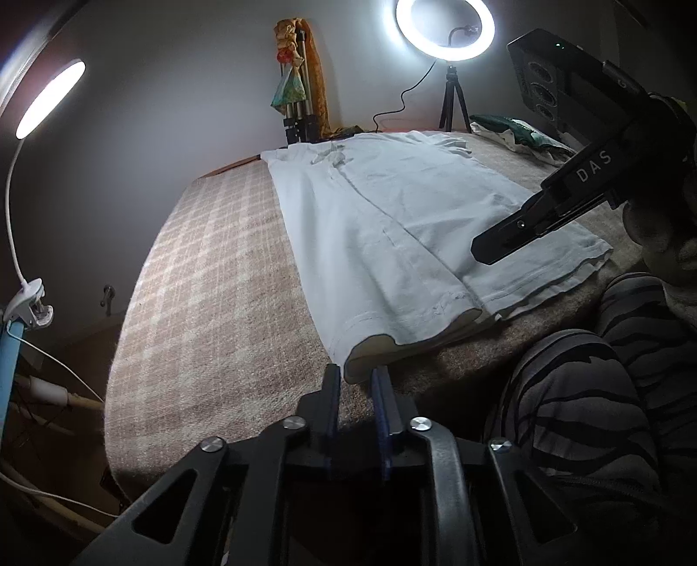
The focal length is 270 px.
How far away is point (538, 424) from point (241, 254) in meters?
0.282

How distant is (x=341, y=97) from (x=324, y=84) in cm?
5.9

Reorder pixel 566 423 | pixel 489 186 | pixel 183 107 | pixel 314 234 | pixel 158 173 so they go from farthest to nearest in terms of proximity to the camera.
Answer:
1. pixel 158 173
2. pixel 183 107
3. pixel 489 186
4. pixel 314 234
5. pixel 566 423

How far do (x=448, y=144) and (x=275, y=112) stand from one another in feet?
1.342

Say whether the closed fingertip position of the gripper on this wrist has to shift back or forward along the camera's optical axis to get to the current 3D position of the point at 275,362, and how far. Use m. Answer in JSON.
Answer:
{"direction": "forward", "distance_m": 0.034}

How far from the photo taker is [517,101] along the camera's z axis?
61.2cm

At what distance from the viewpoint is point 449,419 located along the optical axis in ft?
0.494

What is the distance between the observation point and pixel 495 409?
151 mm

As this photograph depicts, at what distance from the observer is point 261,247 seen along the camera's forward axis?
9.99 inches

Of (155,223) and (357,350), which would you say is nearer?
(357,350)

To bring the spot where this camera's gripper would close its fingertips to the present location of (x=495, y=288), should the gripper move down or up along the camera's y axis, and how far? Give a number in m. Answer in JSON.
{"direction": "up", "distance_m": 0.045}

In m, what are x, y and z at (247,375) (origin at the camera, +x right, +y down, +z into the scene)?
(-0.067, 0.048, 0.160)

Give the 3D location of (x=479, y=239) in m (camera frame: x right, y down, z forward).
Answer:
(0.072, -0.035, 0.136)

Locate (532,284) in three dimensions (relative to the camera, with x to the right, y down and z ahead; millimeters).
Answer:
(144, -13, 179)

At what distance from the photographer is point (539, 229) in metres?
0.107

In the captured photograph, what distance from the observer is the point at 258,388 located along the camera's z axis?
15.4cm

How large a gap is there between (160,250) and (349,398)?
32.9cm

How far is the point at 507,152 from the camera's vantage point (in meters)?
0.453

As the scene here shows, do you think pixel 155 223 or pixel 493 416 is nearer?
pixel 493 416

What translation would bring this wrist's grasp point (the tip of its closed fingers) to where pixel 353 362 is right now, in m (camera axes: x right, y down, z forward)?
(0.002, -0.003, 0.009)

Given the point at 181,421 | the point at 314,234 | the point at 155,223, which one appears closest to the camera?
the point at 181,421

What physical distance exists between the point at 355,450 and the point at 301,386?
0.050 metres

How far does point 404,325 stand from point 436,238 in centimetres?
10.2

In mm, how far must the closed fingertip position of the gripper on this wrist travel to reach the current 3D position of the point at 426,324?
60

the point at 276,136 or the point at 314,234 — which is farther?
the point at 276,136

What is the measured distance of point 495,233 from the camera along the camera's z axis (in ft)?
0.415

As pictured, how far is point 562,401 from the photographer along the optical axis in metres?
0.109
